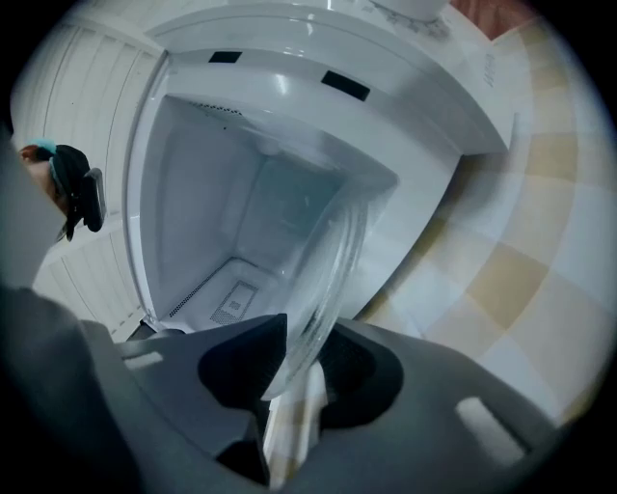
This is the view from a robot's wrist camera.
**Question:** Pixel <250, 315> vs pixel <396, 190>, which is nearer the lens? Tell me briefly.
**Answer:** Closer: pixel <396, 190>

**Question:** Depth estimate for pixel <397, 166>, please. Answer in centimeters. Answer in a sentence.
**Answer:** Pixel <397, 166> sits about 6.5 cm away.

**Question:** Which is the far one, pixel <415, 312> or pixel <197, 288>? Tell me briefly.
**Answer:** Probably pixel <197, 288>.

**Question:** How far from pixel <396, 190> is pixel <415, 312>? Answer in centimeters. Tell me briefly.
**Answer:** Just about 7.6 cm.

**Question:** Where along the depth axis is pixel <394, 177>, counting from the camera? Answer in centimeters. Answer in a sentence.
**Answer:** The camera is 6.9 cm from pixel <394, 177>.

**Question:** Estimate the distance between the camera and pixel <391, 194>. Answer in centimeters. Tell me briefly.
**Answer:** 7.3 cm from the camera.

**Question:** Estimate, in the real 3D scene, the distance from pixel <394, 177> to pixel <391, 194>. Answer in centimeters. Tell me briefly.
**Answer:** Best guess: 1.0 cm.

